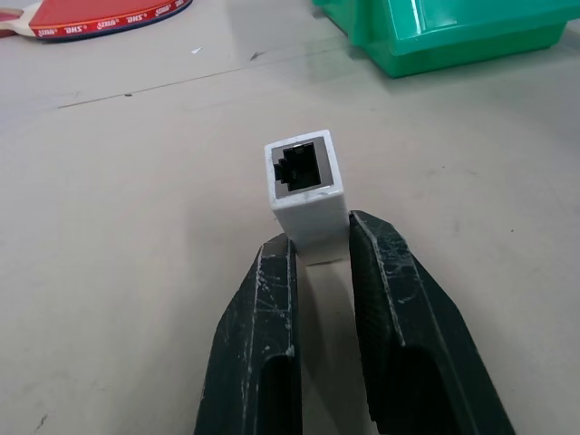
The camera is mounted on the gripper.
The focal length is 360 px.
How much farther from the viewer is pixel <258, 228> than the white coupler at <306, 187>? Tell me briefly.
How much farther pixel <258, 228> is than the white coupler at <306, 187> from the camera: 1.2 in.

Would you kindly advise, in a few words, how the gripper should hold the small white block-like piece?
Grip its opposite sides gently.

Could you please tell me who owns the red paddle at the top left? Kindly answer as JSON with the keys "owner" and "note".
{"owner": null, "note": "The photo can't show who owns the paddle."}

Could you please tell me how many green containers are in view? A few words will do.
One green container.

